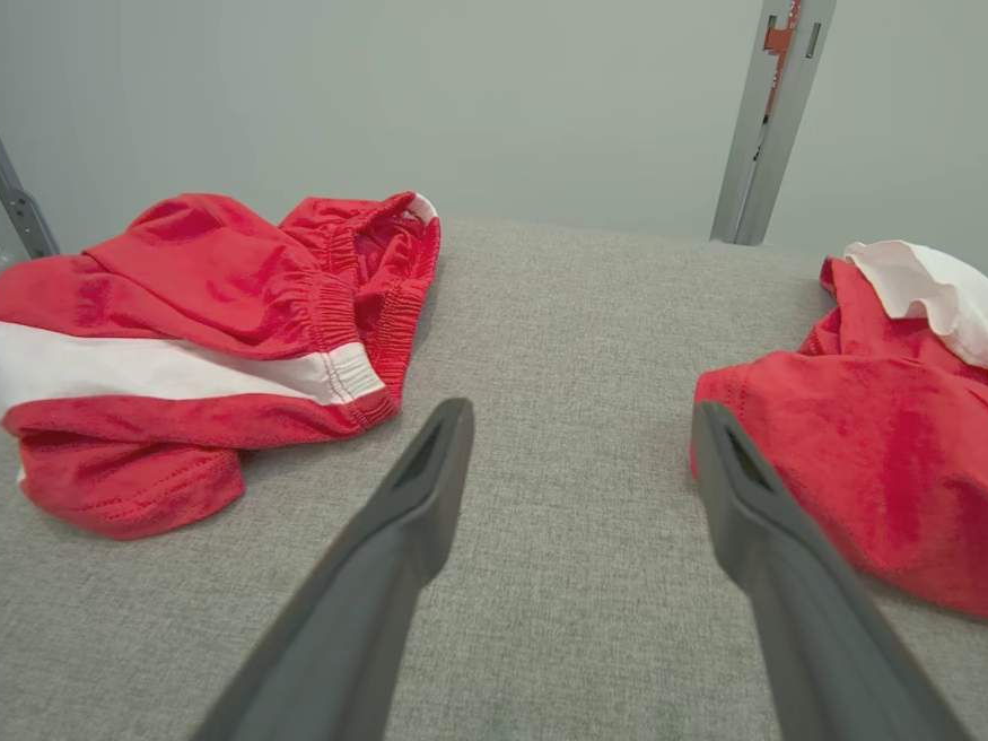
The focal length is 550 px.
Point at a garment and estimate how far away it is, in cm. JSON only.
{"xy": [182, 346], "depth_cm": 20.9}
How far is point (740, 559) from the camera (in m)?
0.08
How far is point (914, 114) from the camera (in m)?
0.63
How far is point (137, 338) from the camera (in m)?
0.21
